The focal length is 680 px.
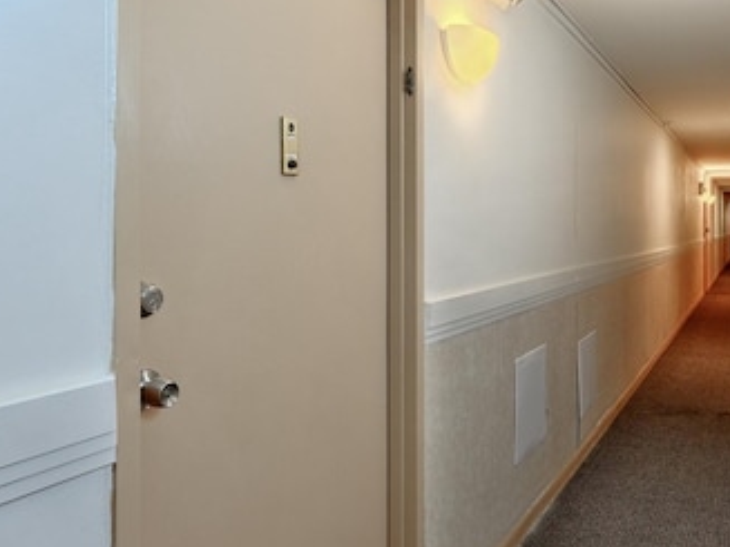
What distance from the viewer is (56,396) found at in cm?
101

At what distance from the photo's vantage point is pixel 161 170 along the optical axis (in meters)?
1.21

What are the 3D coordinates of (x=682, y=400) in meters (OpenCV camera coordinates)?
(2.25, 0.90, 4.69)

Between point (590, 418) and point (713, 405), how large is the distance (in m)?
1.36

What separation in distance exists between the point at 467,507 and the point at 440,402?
1.46 feet

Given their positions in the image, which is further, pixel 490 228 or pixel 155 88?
pixel 490 228

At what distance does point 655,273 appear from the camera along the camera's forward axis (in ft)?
19.9

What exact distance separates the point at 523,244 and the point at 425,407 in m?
1.03

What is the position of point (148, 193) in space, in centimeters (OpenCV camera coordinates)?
(-36, -14, 119)

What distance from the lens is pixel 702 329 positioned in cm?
772

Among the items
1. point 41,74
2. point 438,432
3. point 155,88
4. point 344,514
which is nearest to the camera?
point 41,74

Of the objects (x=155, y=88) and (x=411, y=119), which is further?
(x=411, y=119)

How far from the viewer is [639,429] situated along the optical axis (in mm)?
4119

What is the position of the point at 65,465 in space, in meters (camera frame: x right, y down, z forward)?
(-0.41, 0.26, 1.03)

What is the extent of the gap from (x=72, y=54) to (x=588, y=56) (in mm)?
3409

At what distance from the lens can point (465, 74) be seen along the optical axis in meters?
2.11

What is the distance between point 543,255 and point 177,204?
2.10 meters

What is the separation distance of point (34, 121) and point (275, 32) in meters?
0.64

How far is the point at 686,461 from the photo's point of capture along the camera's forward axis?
3527mm

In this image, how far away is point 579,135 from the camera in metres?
3.64

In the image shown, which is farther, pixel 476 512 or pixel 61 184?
pixel 476 512

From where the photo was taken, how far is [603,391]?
4076 millimetres

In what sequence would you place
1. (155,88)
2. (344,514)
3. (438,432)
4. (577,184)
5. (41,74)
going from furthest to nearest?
1. (577,184)
2. (438,432)
3. (344,514)
4. (155,88)
5. (41,74)
